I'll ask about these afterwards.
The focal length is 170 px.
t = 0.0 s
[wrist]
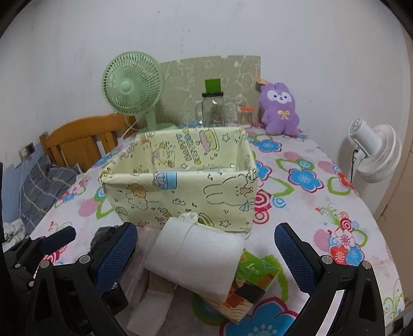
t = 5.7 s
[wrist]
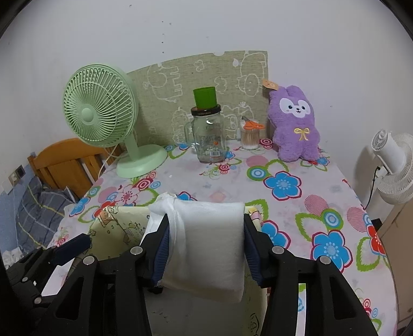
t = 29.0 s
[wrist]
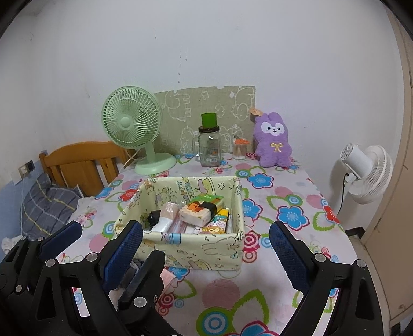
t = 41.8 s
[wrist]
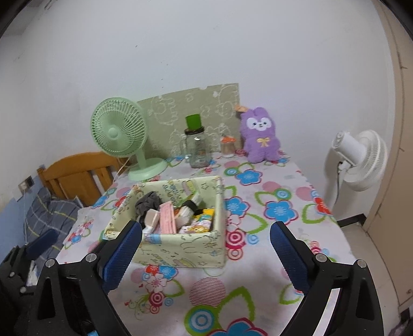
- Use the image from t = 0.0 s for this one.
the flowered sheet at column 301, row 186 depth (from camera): 27.8 cm
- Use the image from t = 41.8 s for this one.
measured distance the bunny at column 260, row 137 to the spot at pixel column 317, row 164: 42.3 cm
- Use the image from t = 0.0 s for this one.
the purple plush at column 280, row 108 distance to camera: 48.7 cm
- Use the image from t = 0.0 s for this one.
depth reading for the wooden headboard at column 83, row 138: 74.6 cm
